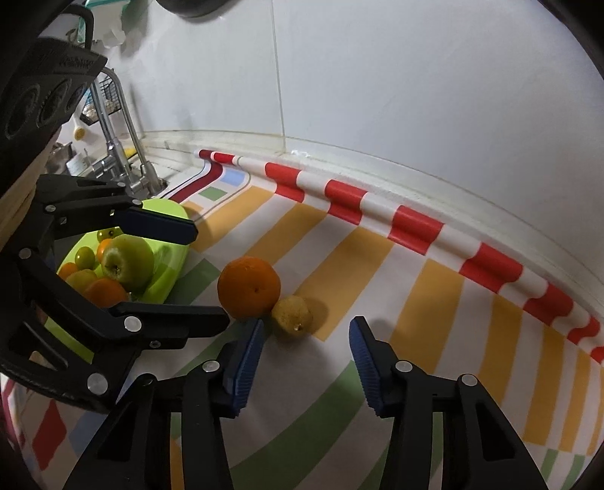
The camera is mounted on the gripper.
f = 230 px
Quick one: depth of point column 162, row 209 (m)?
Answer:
0.225 m
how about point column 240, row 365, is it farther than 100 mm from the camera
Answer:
nope
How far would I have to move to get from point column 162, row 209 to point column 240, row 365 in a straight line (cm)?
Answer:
22.4 cm
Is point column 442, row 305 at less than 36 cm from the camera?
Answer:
yep
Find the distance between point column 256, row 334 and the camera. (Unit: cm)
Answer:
10.3 cm
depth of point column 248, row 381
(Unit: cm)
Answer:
8.1 cm
